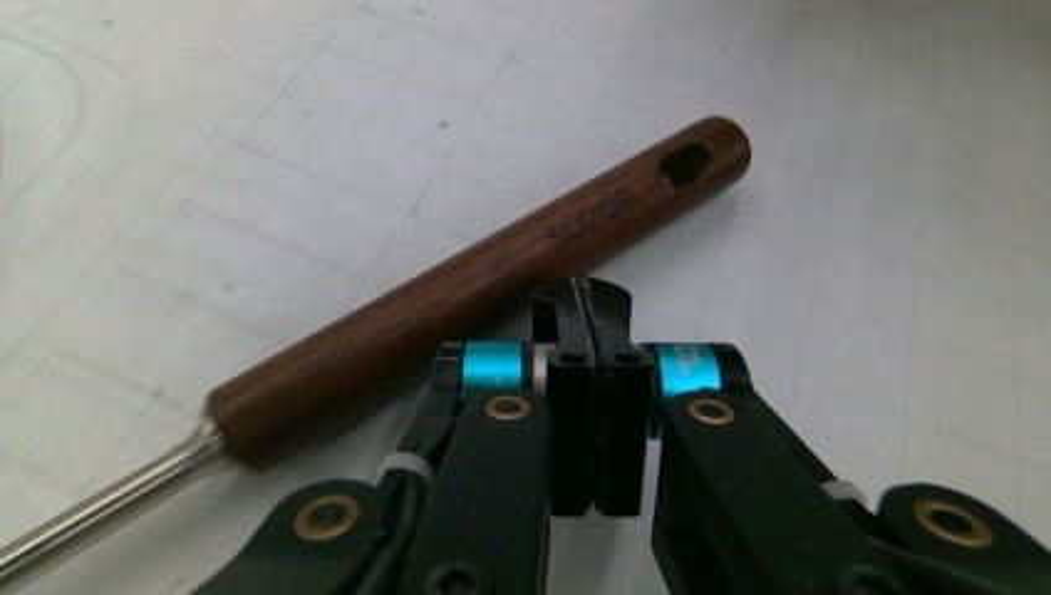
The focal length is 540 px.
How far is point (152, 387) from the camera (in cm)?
10.5
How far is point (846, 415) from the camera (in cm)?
11.5
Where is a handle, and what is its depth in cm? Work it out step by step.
Position in the image: (496, 283)
Edge pixels: (219, 428), (747, 137)
Apparent size = sqrt((747 - 219)^2 + (428 - 137)^2) = 603 px
Physical size: about 12.7 cm
Depth = focal length * physical size / apparent size = 540 * 12.7 / 603 = 11.4 cm
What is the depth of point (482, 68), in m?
0.151
